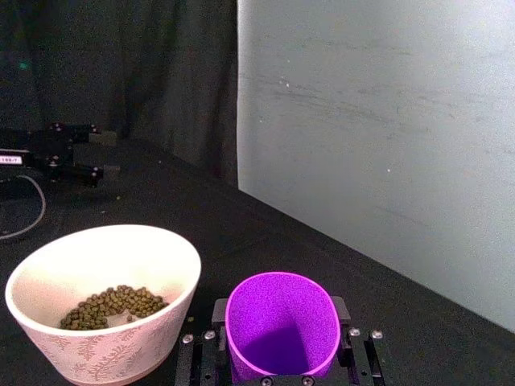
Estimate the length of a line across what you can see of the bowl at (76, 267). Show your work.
Real size ~ 13.3 cm
Opposite edges: (68, 235), (162, 360)
Apparent size = sqrt((162 - 68)**2 + (360 - 235)**2) = 156 px
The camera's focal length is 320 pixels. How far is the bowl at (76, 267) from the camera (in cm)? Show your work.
Depth = focal length * real size / apparent size = 320 * 13.3 / 156 = 27.3 cm
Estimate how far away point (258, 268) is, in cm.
40.0
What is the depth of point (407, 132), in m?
0.642
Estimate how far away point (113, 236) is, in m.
0.292
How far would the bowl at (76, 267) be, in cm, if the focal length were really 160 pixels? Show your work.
Depth = focal length * real size / apparent size = 160 * 13.3 / 156 = 13.6 cm
